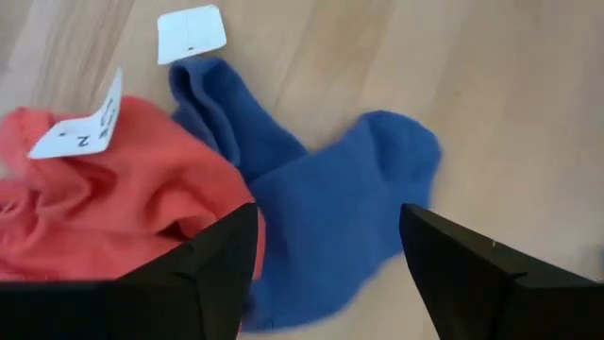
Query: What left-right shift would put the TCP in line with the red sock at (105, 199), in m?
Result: 0.099 m to the left, more or less.
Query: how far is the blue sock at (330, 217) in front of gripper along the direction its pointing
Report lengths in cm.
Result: Approx. 5.8 cm.
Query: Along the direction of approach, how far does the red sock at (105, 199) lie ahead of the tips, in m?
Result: Close to 0.027 m.
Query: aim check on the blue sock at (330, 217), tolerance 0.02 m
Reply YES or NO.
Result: NO
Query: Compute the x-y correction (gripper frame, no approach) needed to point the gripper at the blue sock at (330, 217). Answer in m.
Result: Shift 0.006 m to the right and 0.031 m down.
